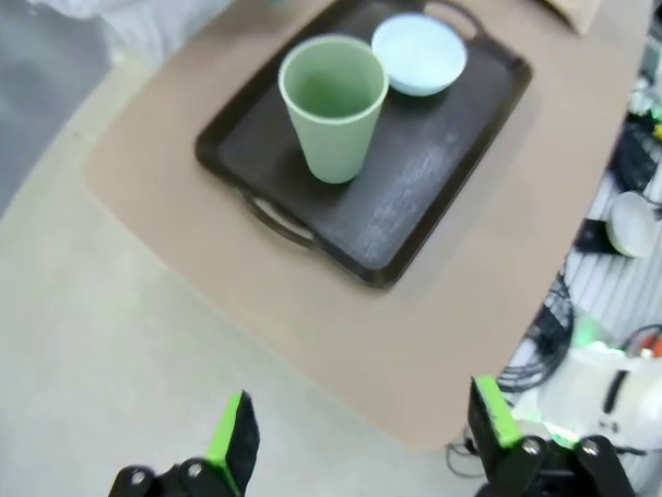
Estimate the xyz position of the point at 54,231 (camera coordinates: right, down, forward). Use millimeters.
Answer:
(-1162, -80, 1384)

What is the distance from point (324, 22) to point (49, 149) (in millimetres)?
1614

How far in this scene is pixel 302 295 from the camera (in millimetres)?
432

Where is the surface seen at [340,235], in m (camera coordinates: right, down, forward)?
(0.010, -0.015, 0.442)

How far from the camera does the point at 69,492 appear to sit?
115.7cm

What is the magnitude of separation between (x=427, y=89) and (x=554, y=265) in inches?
10.36

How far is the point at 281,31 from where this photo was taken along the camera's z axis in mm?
508

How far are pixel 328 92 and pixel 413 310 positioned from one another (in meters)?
0.249

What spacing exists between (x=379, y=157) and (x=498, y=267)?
0.191m

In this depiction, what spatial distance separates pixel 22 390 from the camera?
124.3cm

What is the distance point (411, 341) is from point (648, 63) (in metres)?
0.918

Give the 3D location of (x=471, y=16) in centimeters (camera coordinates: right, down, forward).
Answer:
(19.9, -33.1, 47.5)

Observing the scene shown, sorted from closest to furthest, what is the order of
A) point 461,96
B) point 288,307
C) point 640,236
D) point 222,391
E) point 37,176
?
point 288,307, point 461,96, point 640,236, point 222,391, point 37,176

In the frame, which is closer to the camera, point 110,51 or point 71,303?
point 71,303

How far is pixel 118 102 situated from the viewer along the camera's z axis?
1.503 m

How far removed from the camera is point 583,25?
0.517 metres

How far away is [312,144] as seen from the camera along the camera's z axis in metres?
0.351

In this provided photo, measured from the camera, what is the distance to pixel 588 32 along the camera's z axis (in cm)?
51.7

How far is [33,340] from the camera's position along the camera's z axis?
50.74 inches

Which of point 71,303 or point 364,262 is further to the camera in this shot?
point 71,303

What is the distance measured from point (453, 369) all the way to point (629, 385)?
221mm

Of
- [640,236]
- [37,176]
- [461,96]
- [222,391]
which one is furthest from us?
[37,176]
